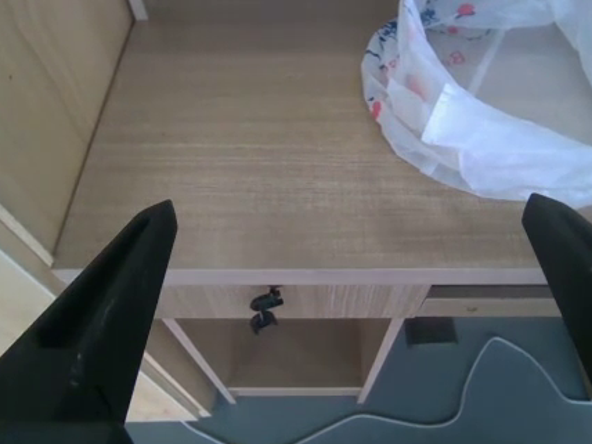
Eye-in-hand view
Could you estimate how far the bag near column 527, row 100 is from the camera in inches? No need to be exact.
18 in
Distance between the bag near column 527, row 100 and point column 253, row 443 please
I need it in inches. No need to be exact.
31 in
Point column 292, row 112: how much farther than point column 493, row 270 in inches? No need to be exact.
4 in
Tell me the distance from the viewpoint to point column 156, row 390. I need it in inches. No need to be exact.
26 in
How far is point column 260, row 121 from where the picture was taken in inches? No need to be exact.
17 in
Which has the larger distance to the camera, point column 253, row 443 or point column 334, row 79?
point column 253, row 443
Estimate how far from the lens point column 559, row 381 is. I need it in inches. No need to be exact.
38 in
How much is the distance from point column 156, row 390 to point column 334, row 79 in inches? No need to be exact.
20 in
